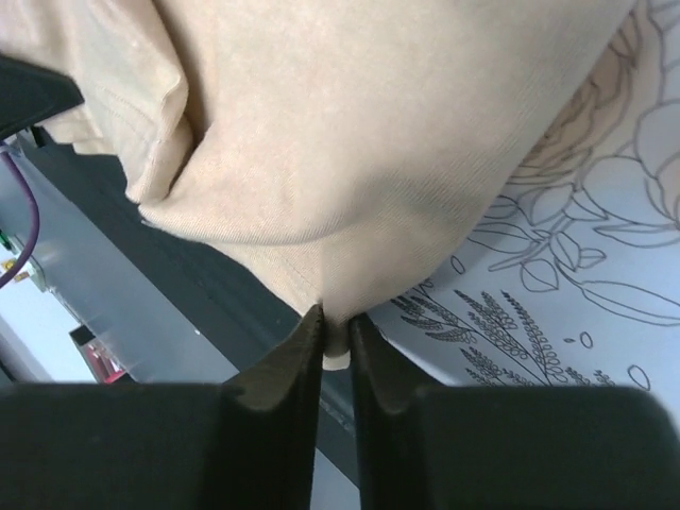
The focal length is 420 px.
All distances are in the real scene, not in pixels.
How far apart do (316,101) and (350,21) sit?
0.069 ft

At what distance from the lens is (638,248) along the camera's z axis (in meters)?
0.080

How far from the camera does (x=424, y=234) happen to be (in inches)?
3.95

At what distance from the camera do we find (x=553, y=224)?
88 millimetres

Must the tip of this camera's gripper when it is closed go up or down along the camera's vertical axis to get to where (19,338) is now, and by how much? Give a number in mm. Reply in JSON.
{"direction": "down", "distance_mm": 367}

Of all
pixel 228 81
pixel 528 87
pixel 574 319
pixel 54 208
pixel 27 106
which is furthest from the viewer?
pixel 54 208

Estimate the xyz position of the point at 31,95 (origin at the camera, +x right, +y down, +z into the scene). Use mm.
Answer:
(-133, -71, 178)

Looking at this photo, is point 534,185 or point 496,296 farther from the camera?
point 496,296

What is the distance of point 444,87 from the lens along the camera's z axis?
0.079 m

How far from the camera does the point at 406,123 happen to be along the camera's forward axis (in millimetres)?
88

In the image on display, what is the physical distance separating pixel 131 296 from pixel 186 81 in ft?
0.901

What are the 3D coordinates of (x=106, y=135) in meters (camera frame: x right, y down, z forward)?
(-0.103, -0.055, 0.182)

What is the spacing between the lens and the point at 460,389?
3.4 centimetres

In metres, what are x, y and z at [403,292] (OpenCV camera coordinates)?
(0.018, 0.009, 0.120)

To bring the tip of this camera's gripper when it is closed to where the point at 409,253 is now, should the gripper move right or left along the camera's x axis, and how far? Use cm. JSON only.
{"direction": "right", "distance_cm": 1.9}

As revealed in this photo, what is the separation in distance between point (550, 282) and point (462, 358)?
4.3cm

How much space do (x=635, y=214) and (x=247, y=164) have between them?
0.100 m

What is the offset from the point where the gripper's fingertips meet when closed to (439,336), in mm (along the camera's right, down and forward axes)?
(32, 5, -20)

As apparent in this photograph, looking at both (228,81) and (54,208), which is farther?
(54,208)

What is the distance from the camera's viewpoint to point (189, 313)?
27.4 cm

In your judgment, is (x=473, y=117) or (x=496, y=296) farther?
(x=496, y=296)

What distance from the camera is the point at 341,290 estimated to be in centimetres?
12.3

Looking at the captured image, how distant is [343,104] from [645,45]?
57 millimetres

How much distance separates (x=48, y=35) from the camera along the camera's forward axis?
0.540 ft

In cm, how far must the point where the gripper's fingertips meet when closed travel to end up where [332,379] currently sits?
5.5

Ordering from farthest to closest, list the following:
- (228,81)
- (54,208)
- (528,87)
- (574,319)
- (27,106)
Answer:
(54,208)
(27,106)
(228,81)
(574,319)
(528,87)
